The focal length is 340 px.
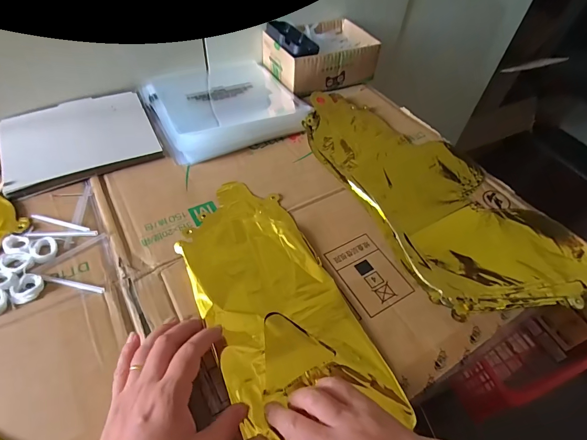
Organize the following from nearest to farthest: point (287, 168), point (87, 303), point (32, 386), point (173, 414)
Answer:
point (173, 414) → point (32, 386) → point (87, 303) → point (287, 168)

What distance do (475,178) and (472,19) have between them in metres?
1.053

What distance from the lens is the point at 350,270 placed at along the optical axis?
1.318 feet

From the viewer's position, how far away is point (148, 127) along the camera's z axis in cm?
53.2

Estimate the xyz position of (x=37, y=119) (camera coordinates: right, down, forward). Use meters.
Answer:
(-0.392, -0.153, 0.525)

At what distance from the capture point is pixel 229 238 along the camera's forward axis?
40.3 cm

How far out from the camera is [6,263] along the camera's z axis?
37.2 centimetres

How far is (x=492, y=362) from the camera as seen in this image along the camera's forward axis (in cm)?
73.6

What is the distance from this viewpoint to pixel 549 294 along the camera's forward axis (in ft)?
1.321

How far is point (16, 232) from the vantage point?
1.317 ft

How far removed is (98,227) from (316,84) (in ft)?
1.422

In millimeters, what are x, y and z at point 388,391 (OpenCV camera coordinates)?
(88, 158, 317)

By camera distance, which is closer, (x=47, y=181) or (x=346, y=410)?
(x=346, y=410)

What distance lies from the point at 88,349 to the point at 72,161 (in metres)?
0.279

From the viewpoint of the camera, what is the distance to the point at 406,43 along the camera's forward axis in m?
1.503

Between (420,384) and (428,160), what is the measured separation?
0.335 meters

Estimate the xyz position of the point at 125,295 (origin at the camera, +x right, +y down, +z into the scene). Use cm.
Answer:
(-17.9, 8.1, 36.5)

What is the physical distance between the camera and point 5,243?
1.264 ft

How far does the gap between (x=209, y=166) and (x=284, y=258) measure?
19.7 centimetres

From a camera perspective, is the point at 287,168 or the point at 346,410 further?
the point at 287,168

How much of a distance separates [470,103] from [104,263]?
1.462m

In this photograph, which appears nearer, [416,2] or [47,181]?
[47,181]

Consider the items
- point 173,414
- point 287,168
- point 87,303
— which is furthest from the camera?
point 287,168
